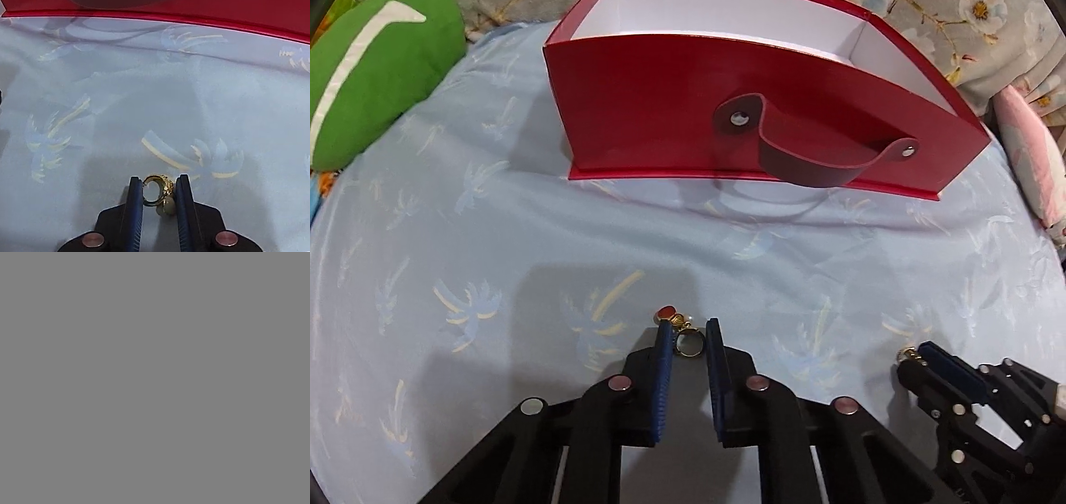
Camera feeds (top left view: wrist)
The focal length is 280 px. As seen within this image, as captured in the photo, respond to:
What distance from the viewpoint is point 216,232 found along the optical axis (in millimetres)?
83

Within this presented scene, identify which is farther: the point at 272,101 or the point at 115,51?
the point at 115,51

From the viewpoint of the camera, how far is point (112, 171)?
0.450 feet

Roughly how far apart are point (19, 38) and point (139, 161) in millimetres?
156

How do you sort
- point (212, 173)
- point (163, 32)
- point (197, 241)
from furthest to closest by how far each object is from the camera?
point (163, 32) → point (212, 173) → point (197, 241)

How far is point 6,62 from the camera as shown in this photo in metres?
0.19

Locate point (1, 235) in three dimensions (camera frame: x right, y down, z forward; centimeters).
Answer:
(-8.0, 5.7, 12.1)

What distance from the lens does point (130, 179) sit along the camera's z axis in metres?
0.12

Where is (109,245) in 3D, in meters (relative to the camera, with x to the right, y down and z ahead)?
(-0.014, 0.036, 0.078)

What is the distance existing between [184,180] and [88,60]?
109 mm

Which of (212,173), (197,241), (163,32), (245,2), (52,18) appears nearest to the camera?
(197,241)

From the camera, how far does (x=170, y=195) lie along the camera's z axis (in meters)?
0.12

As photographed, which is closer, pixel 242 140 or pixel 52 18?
pixel 242 140

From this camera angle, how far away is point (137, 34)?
193 millimetres

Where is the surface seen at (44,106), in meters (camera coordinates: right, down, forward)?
(-0.068, -0.012, 0.164)

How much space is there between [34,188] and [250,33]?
0.573 ft

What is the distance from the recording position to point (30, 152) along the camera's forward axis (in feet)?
0.48

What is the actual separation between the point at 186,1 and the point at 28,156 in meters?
0.15

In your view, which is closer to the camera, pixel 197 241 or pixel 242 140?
pixel 197 241

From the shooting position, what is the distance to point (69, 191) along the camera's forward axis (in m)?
0.13

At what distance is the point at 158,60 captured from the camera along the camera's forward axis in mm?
176

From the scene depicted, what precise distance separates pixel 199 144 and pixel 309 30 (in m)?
0.12

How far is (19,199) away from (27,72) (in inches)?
3.73
